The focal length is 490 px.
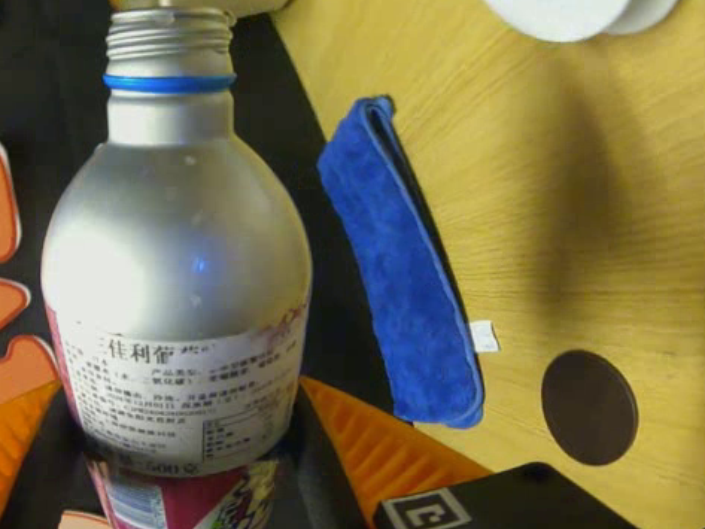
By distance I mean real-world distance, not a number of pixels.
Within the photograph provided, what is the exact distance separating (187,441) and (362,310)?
434mm

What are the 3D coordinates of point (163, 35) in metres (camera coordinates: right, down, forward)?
(-0.033, -0.048, 0.073)

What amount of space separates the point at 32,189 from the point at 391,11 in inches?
15.89

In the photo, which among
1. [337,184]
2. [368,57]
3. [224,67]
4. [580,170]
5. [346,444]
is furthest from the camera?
[337,184]

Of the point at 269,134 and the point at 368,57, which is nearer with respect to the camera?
the point at 368,57

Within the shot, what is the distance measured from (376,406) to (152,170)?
0.489 metres

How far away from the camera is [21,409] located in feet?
0.327

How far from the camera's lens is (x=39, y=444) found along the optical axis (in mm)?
90

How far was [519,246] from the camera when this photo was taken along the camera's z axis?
0.934ft

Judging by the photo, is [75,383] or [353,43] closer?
[75,383]

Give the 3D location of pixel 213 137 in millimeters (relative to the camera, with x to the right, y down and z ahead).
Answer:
(-26, -28, 87)

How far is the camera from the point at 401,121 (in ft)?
1.195

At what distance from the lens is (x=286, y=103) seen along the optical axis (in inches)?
20.71

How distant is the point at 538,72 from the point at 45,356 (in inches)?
19.26

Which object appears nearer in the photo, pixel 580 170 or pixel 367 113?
pixel 580 170

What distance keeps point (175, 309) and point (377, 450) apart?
6.6cm

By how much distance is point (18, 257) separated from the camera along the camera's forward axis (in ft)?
1.294

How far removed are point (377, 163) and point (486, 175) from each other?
0.415 feet

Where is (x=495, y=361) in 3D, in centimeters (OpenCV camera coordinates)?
(11.2, 8.3, 34.5)

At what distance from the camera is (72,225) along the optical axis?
7.7 centimetres

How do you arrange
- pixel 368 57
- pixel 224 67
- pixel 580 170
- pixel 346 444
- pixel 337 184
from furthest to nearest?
pixel 337 184, pixel 368 57, pixel 580 170, pixel 346 444, pixel 224 67

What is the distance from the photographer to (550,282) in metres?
0.265

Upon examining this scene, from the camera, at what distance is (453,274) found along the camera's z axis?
368 mm
